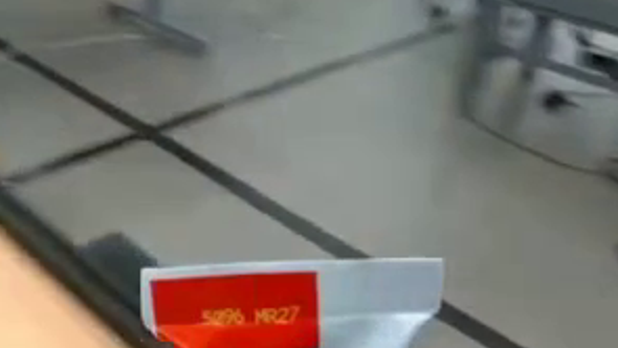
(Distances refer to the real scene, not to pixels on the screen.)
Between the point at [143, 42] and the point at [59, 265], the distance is 9 feet.
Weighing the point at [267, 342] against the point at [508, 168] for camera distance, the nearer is the point at [267, 342].
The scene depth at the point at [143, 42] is 10 feet.
